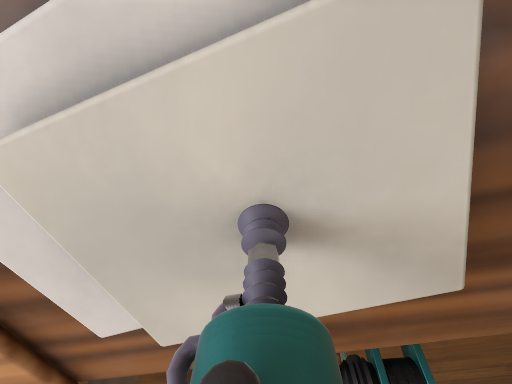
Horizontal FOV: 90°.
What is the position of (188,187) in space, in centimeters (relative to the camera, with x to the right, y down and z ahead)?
(-3.0, -0.2, 11.4)

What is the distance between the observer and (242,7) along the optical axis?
9.8cm

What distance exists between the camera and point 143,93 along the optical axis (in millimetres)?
94

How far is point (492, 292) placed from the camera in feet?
0.662

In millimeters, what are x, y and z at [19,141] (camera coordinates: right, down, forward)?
(-97, -21, 104)

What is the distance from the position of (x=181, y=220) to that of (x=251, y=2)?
0.315 feet

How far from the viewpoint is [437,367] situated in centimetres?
204.4

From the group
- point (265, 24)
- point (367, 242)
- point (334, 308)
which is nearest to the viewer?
point (265, 24)

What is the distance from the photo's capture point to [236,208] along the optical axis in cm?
11.9

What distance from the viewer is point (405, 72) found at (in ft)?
0.288

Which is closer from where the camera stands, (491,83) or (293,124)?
(293,124)

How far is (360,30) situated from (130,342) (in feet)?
1.006

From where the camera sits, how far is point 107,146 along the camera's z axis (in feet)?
0.343

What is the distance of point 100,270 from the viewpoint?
0.143 metres

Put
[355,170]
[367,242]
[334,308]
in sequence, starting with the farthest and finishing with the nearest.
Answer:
1. [334,308]
2. [367,242]
3. [355,170]

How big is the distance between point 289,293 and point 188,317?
0.068m

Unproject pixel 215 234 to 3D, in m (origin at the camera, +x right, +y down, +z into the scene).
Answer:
(-0.020, 0.021, 0.128)

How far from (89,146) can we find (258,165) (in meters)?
0.070

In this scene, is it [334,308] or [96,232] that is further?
[334,308]

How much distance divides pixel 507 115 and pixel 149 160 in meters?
0.176

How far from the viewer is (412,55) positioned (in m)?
0.085

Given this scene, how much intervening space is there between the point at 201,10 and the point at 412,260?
15.1cm

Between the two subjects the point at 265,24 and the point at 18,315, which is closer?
the point at 265,24
